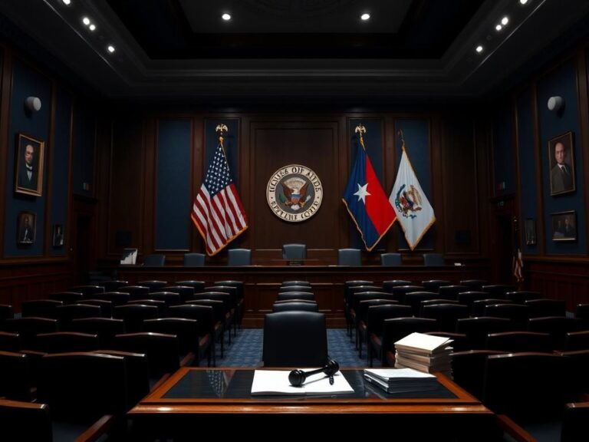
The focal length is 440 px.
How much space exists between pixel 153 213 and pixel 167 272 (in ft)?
10.4

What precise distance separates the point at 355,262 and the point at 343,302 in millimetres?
2222

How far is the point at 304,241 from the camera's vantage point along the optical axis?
33.5 ft

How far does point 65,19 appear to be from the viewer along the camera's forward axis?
23.0 feet

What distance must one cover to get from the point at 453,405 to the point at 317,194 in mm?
8884

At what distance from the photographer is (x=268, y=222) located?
10250mm

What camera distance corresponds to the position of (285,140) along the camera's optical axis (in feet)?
34.4

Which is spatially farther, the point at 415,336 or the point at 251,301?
the point at 251,301

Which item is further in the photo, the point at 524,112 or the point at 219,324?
the point at 524,112

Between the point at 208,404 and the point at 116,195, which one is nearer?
the point at 208,404

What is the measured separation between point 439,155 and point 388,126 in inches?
55.2

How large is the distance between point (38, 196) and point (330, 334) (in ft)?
18.9

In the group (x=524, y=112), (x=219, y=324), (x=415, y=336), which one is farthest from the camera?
(x=524, y=112)

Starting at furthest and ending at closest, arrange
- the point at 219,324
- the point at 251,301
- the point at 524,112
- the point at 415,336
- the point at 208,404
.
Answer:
1. the point at 524,112
2. the point at 251,301
3. the point at 219,324
4. the point at 415,336
5. the point at 208,404

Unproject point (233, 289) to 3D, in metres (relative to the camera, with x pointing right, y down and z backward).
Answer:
(-0.83, 0.94, -5.94)

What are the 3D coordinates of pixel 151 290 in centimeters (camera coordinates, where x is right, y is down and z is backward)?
(-215, 104, -654)

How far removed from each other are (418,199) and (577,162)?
3.47 m

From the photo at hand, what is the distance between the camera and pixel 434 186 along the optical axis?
10.4 m

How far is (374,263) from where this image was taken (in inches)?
397

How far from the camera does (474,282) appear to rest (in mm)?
6547

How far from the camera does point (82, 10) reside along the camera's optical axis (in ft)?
22.9

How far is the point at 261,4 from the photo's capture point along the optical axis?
7.83 metres

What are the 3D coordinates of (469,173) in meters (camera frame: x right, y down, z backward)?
(4.21, -1.13, -10.47)
